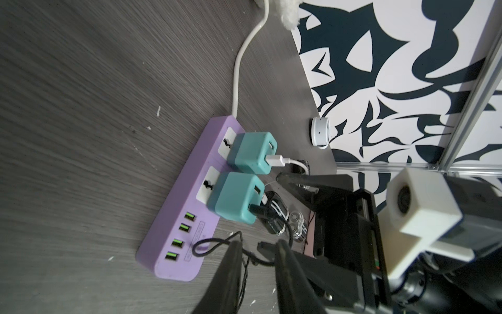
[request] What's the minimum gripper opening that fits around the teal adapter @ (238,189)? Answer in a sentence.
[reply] For the teal adapter @ (238,189), the width is 5.1 cm.
